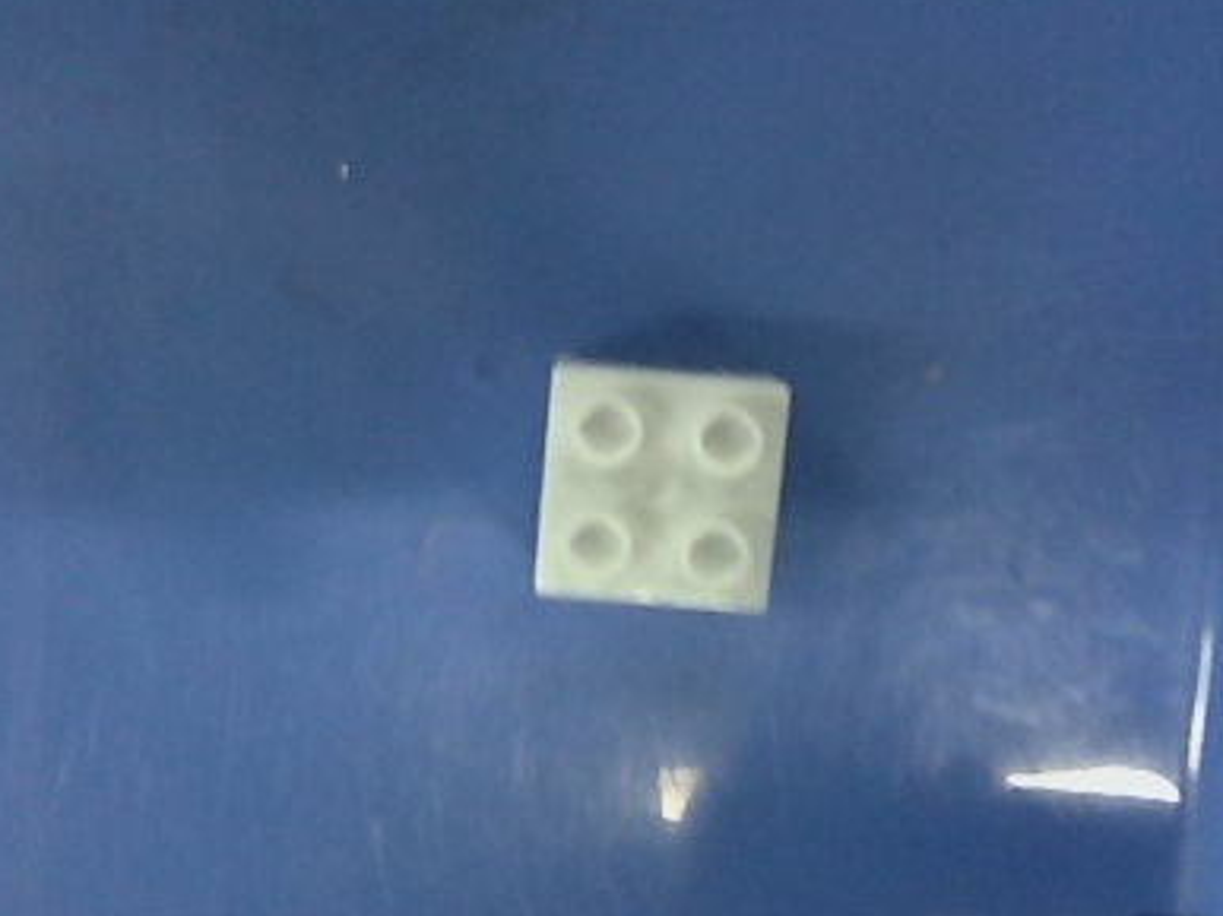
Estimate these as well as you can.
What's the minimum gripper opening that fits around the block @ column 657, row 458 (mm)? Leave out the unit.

33

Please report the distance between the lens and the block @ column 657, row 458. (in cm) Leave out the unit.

20.2

